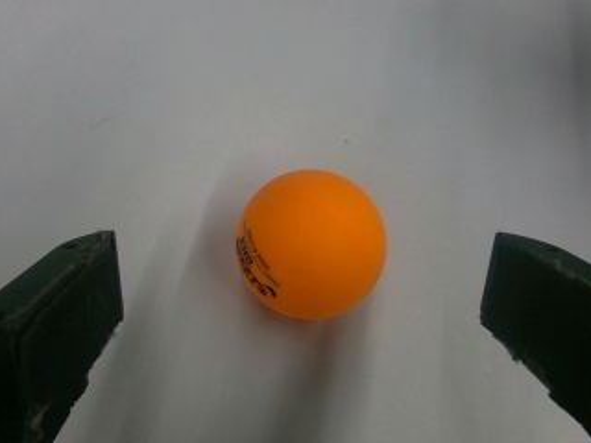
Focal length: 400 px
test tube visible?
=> no
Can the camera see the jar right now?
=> no
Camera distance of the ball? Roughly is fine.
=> About 4 inches from the camera.
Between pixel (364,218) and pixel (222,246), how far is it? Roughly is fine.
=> Approximately 2 inches.
